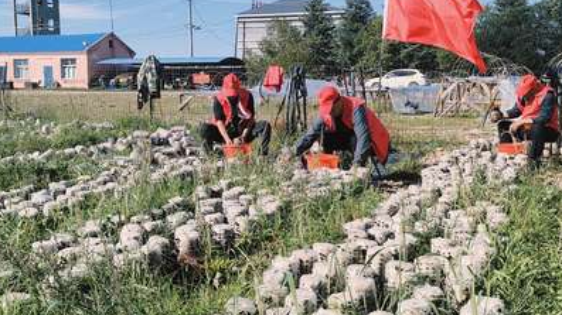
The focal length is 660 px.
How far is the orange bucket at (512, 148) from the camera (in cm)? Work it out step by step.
Opposite edges: (496, 149), (527, 148)
Physical span ≈ 38.4 cm
Span in the image = √((527 - 496)² + (149 - 148)²) = 31 px
Depth = focal length · physical span / span in the image = 660 · 38.4 / 31 = 817.5 cm
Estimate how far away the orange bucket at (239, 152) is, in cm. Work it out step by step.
Opposite edges: (222, 151), (252, 150)
Physical span ≈ 35.4 cm
Span in the image = √((252 - 222)² + (151 - 150)²) = 30 px
Depth = focal length · physical span / span in the image = 660 · 35.4 / 30 = 778.8 cm
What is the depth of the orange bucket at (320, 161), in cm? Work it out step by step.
Opposite edges: (305, 162), (340, 159)
Physical span ≈ 37.8 cm
Span in the image = √((340 - 305)² + (162 - 159)²) = 35 px
Depth = focal length · physical span / span in the image = 660 · 37.8 / 35 = 712.8 cm
